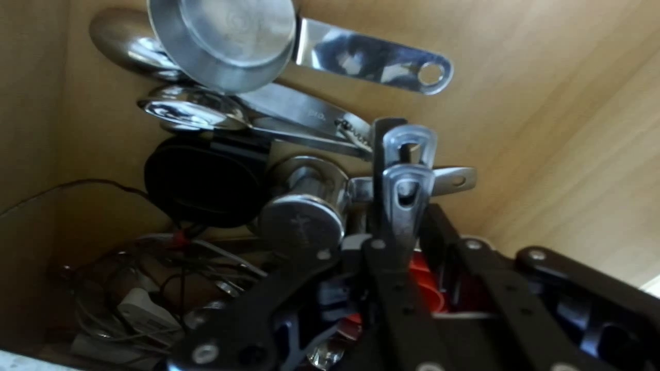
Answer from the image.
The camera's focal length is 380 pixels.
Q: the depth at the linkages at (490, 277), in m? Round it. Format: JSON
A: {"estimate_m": 0.10}
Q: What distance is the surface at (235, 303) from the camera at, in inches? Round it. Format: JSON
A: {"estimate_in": 4}
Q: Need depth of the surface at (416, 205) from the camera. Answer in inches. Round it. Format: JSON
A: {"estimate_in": 6}
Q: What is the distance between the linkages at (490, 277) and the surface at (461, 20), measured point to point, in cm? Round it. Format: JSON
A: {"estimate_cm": 11}
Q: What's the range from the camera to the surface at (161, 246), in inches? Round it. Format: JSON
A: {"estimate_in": 10}
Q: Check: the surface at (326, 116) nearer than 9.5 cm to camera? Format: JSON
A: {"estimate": false}
